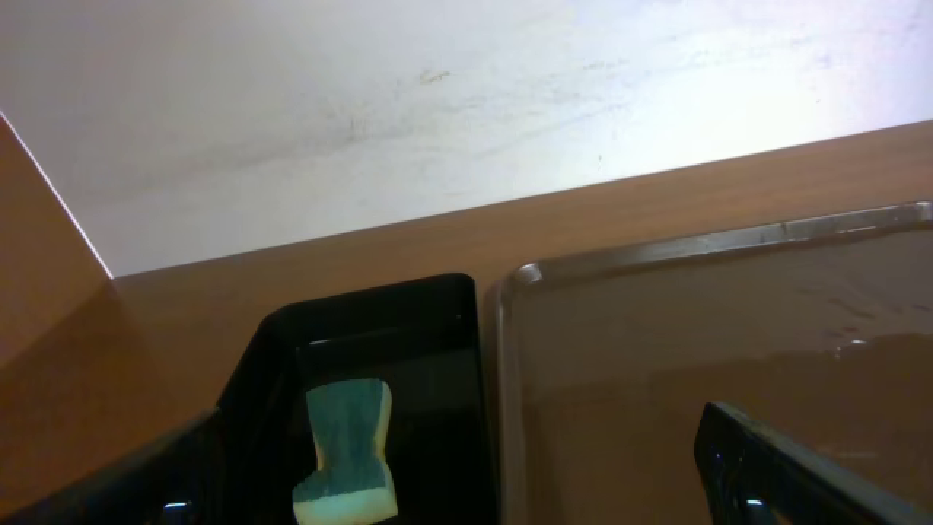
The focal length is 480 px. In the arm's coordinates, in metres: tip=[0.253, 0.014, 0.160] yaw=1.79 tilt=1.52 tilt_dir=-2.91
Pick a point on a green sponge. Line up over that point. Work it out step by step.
Green sponge: at (347, 445)
Spot straight below the gripper: below the image
Offset right in the image: about -0.102 m
Offset up in the image: about 0.126 m
Image right, in the arm's axes = (cos(yaw), sin(yaw)) = (cos(1.79), sin(1.79)) = (-0.217, 0.976)
Image up, in the arm's axes = (-sin(yaw), cos(yaw)) = (-0.976, -0.217)
Move = offset right * image right + offset up * image up = -0.102 * (-0.217, 0.976) + 0.126 * (-0.976, -0.217) = (-0.101, -0.127) m
Goal = tip + move = (0.253, 0.014) + (-0.101, -0.127) = (0.152, -0.113) m
Length of the move = sqrt((-0.101)^2 + (-0.127)^2) = 0.162 m
Already lined up (within 0.02 m)? 0.162 >= 0.02, so no
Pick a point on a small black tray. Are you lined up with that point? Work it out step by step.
Small black tray: at (438, 314)
Spot straight below the gripper: below the image
Offset right in the image: about -0.060 m
Offset up in the image: about 0.274 m
Image right, in the arm's axes = (cos(yaw), sin(yaw)) = (cos(1.79), sin(1.79)) = (-0.217, 0.976)
Image up, in the arm's axes = (-sin(yaw), cos(yaw)) = (-0.976, -0.217)
Move = offset right * image right + offset up * image up = -0.060 * (-0.217, 0.976) + 0.274 * (-0.976, -0.217) = (-0.254, -0.118) m
Goal = tip + move = (0.253, 0.014) + (-0.254, -0.118) = (-0.001, -0.104) m
Length of the move = sqrt((-0.254)^2 + (-0.118)^2) = 0.280 m
Lined up (within 0.02 m)? 0.280 >= 0.02, so no
